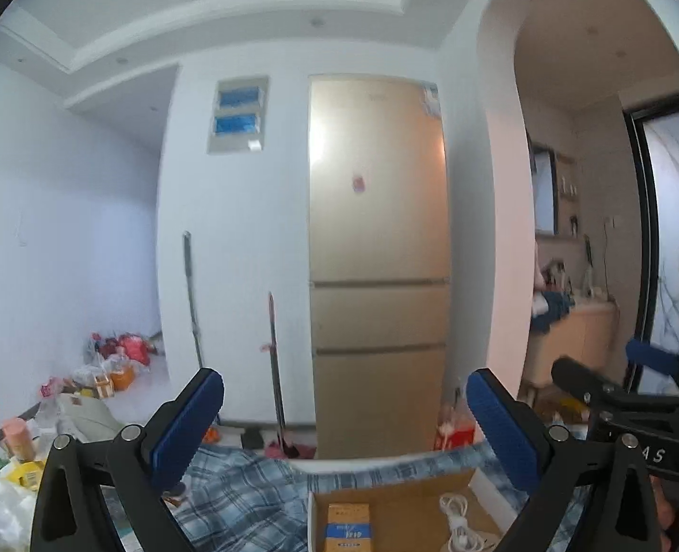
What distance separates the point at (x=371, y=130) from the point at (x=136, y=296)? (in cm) 313.3 centimetres
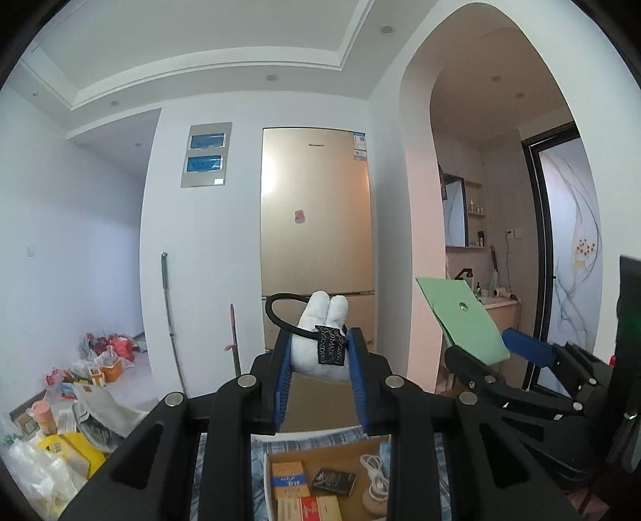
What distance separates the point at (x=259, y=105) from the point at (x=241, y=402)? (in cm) 202.1 centimetres
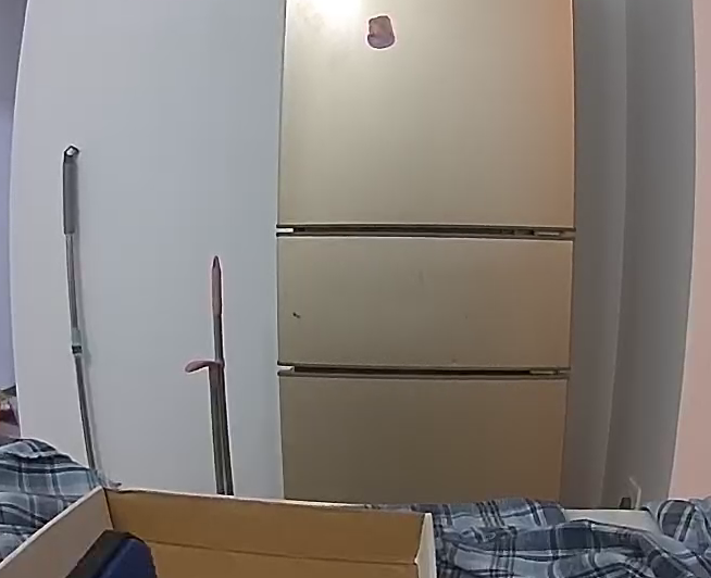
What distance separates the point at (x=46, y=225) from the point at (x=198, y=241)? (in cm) 48.6 centimetres
